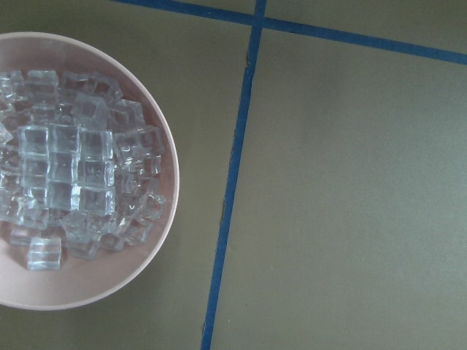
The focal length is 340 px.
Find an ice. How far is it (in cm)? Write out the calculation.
Position in the image: (44, 254)
Edges: (28, 253), (60, 253)
Apparent span = 60 - 28 = 32 px
Actual span ≈ 2.6 cm
Depth = focal length × actual span / apparent span = 340 × 2.6 / 32 = 27.6 cm
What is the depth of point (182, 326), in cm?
35.8
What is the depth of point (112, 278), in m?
0.266
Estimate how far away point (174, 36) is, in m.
0.326
